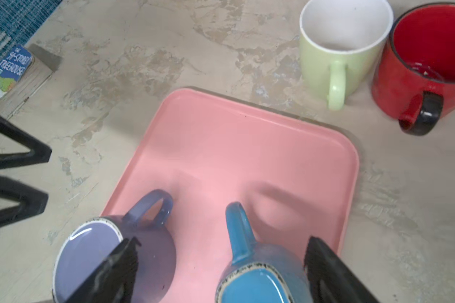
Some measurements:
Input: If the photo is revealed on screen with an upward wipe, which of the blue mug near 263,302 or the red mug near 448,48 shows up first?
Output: the blue mug
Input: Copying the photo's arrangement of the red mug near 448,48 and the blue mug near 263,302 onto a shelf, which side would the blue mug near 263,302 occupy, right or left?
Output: left
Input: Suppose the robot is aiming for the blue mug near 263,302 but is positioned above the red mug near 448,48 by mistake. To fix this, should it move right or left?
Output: left
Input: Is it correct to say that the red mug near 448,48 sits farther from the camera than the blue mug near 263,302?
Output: yes
